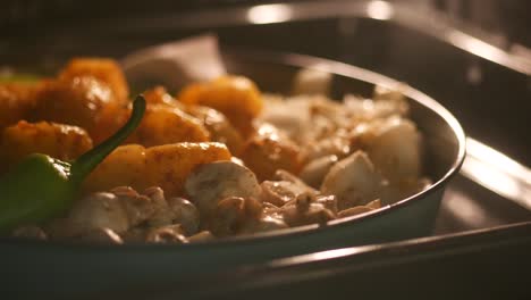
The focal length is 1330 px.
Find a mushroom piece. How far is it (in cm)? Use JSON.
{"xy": [92, 216], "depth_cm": 47.5}
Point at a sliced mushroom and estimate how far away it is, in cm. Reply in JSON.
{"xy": [220, 184], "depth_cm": 50.5}
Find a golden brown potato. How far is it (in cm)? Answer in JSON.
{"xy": [228, 99], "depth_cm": 65.2}
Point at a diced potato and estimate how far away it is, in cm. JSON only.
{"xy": [179, 163], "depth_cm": 51.8}
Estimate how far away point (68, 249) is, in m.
0.441
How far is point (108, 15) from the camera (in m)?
0.878
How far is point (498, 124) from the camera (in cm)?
67.6
